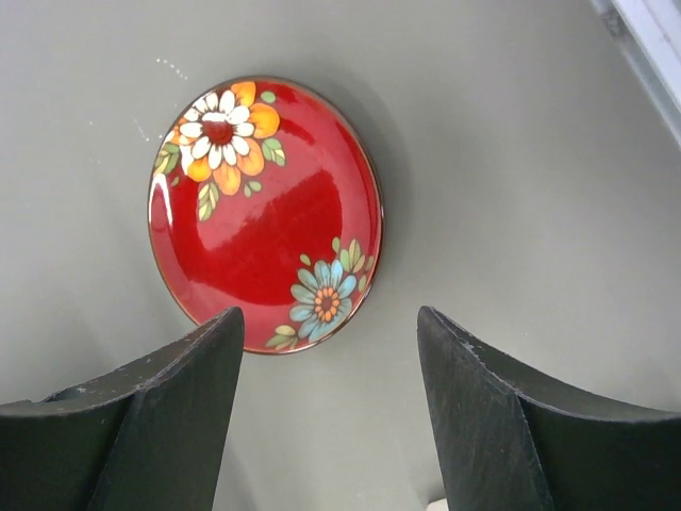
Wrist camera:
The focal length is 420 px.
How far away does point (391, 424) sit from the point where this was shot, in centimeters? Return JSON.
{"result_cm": 24.5}
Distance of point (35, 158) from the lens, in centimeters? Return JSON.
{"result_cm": 33.0}
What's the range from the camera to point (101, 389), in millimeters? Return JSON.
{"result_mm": 78}
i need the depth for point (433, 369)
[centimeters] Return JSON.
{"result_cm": 12.6}
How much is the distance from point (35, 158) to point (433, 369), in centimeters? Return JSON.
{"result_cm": 35.9}
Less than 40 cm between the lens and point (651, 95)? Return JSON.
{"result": true}
